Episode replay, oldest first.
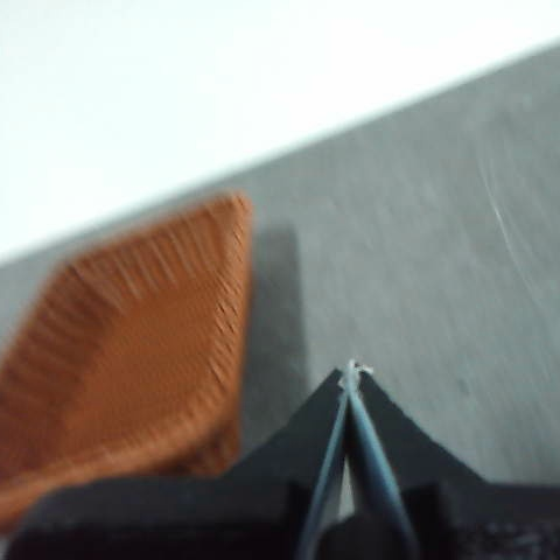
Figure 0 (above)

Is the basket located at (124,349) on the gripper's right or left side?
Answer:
left
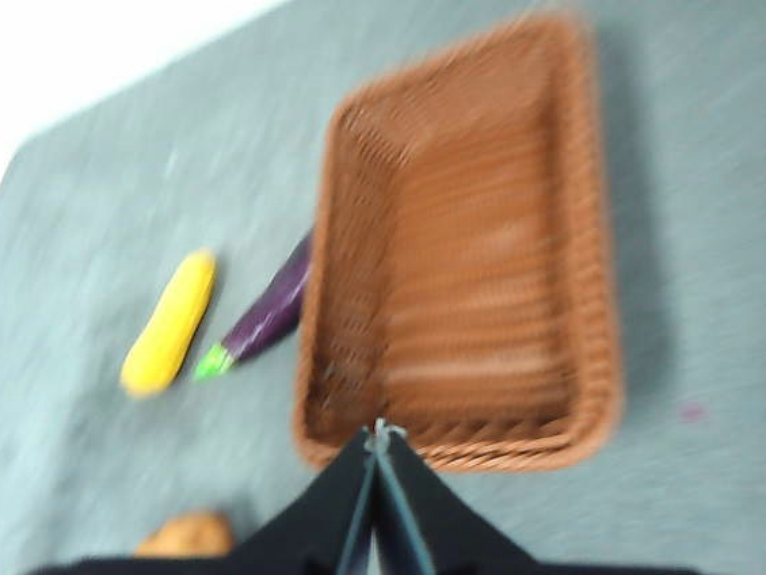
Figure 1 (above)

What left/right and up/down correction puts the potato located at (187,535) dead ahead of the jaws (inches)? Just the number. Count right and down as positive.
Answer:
(-5.4, 8.7)
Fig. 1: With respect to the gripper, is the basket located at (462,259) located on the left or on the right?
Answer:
right
